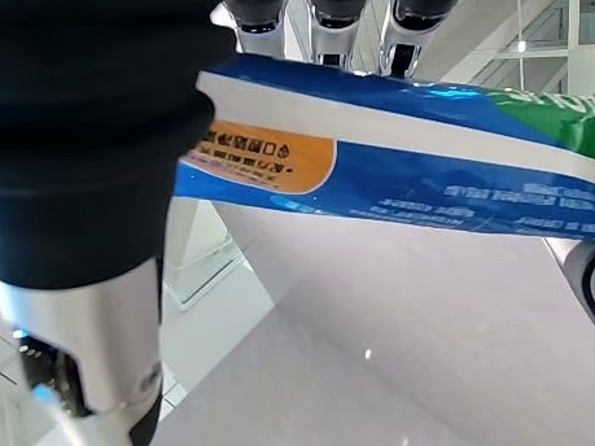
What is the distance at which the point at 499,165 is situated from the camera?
132 mm

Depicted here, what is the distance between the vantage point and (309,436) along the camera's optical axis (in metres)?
1.54

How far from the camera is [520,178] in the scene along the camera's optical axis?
13.5 centimetres

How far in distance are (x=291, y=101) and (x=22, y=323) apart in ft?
0.29

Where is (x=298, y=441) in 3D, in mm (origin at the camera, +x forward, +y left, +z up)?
(1539, -3, -807)

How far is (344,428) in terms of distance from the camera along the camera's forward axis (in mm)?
1510

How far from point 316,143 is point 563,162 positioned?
82 mm

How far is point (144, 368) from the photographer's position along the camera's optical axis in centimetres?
7.5

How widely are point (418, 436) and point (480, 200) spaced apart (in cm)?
149.2

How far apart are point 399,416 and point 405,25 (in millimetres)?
1560

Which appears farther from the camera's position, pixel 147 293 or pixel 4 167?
pixel 147 293

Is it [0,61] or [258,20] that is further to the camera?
[258,20]

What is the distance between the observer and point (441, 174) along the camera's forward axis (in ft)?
0.43

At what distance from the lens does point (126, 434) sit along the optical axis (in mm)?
79

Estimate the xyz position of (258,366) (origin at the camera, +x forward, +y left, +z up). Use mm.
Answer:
(1846, 176, -641)

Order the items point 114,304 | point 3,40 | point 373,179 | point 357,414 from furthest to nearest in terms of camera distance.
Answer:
point 357,414, point 373,179, point 114,304, point 3,40

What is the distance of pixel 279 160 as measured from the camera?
0.13 metres

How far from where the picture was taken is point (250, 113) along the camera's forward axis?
0.12m

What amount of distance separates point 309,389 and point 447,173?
168.6cm

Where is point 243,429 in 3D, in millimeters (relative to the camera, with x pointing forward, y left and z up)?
(1659, 219, -827)

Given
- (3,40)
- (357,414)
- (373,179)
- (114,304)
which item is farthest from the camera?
(357,414)

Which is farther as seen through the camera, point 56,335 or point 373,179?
point 373,179
